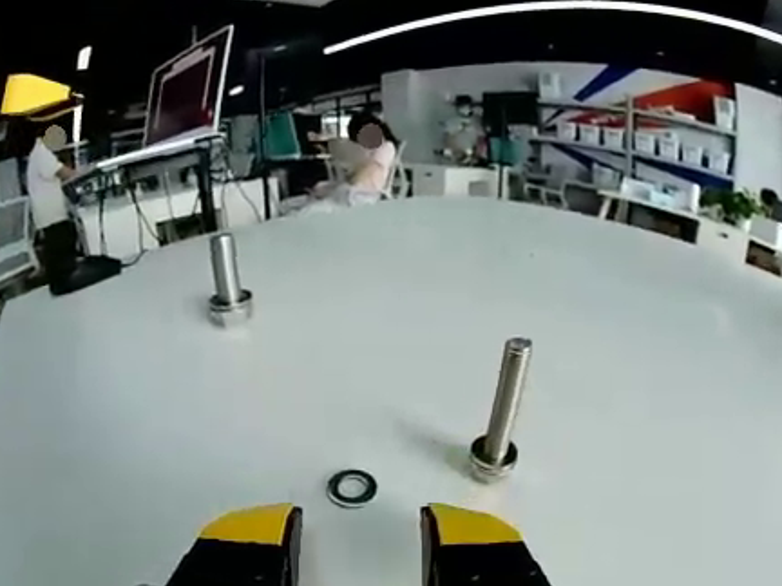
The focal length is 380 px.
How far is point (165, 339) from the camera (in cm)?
25.5
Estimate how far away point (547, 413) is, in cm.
16.7
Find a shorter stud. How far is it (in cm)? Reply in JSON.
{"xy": [223, 279], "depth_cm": 26.2}
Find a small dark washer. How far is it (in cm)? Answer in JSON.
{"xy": [352, 487], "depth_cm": 13.6}
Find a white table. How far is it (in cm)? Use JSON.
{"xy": [647, 326], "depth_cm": 24.5}
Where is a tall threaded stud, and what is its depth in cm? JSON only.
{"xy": [500, 404], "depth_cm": 12.2}
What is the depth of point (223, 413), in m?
0.18
